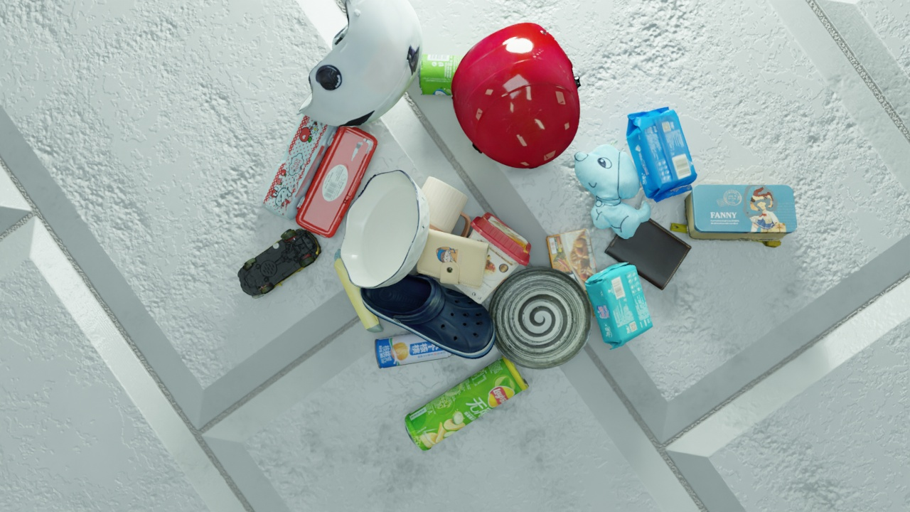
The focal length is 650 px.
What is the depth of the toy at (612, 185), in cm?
112.5
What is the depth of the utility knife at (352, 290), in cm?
116.1
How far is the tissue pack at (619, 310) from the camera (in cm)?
111.1
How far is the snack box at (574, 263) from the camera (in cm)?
114.3
